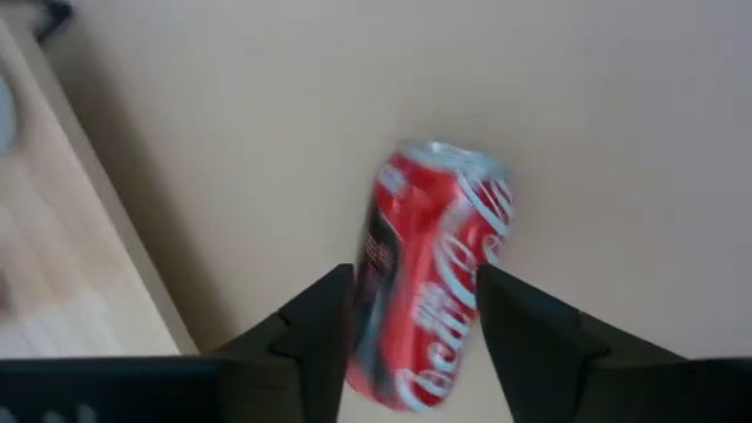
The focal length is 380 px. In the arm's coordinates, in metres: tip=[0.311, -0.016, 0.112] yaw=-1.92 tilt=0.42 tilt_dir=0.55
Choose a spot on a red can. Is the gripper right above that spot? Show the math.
Red can: pixel (440, 210)
Where the gripper would land: (437, 257)
Error right in the image ≈ 0.001 m
Error up in the image ≈ 0.017 m
Image right, in the arm's axes = (cos(yaw), sin(yaw)) = (cos(-1.92), sin(-1.92)) = (-0.342, -0.940)
Image up, in the arm's axes = (-sin(yaw), cos(yaw)) = (0.940, -0.342)
Move = error right × image right + error up × image up = 0.001 × (-0.342, -0.940) + 0.017 × (0.940, -0.342) = (0.016, -0.007) m
Goal = tip + move = (0.311, -0.016) + (0.016, -0.007) = (0.327, -0.023) m
Distance to move = √(0.016² + (-0.007)²) = 0.017 m
Lined up (within 0.02 m)? 0.017 < 0.02, so yes
